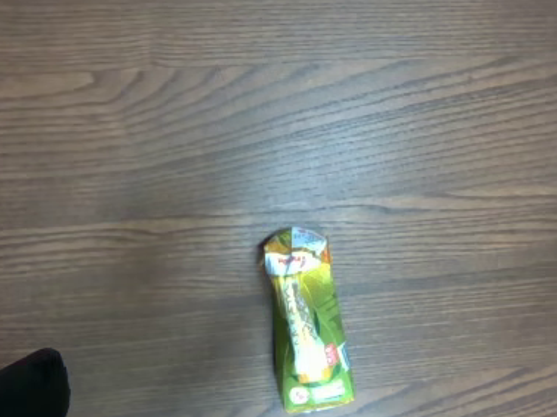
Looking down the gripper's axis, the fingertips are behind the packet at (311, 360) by 19.9 centimetres.
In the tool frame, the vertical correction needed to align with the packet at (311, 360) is 18.7 centimetres down.
